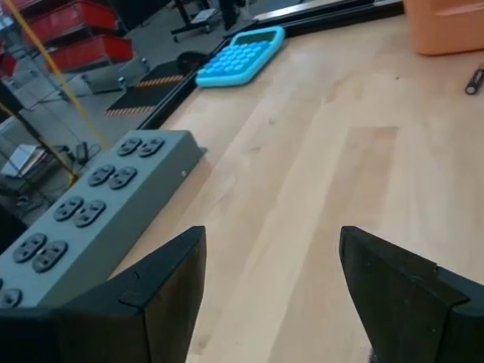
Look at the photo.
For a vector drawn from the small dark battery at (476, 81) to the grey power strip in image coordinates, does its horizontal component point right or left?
left
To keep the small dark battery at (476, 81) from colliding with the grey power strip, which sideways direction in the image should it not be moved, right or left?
left
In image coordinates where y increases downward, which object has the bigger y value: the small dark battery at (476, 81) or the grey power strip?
the grey power strip
